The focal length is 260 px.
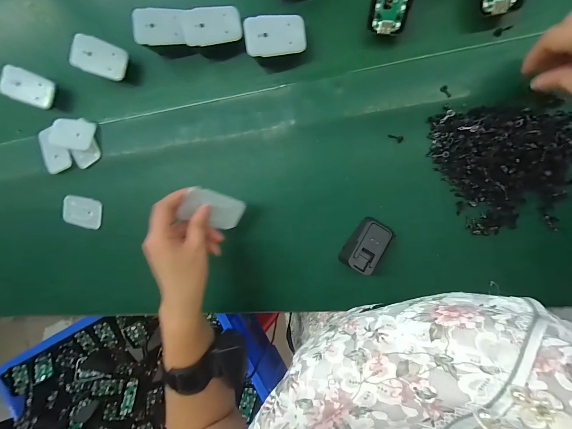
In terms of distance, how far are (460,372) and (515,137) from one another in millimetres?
244

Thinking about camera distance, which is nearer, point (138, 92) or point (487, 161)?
point (487, 161)

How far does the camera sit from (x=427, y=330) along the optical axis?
0.650 ft

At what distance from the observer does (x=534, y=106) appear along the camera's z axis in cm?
28.2

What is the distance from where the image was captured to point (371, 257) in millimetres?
311

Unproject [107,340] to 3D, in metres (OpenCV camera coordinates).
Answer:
(-0.372, 0.262, 0.550)

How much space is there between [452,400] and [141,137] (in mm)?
446

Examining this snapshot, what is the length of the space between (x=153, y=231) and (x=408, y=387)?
0.256m

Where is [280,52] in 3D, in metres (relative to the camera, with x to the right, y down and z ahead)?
(-0.007, -0.190, 0.309)

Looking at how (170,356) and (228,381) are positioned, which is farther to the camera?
(228,381)

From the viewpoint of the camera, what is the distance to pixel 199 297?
289 millimetres

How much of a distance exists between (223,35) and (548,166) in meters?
0.393

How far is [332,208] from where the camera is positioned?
38.0cm

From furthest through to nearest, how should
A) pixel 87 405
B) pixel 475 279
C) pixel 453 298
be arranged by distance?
pixel 87 405 → pixel 475 279 → pixel 453 298

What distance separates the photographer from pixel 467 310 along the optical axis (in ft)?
0.632

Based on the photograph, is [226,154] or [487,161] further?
[226,154]

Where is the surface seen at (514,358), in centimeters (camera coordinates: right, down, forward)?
(13.8, 8.7, 16.0)

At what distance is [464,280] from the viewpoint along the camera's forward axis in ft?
1.055

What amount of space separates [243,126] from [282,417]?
31.4 centimetres

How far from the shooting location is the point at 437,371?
179 mm

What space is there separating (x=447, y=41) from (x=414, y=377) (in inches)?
13.72

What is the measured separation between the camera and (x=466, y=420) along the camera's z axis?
151mm

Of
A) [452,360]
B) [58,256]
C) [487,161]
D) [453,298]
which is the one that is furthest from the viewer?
[58,256]
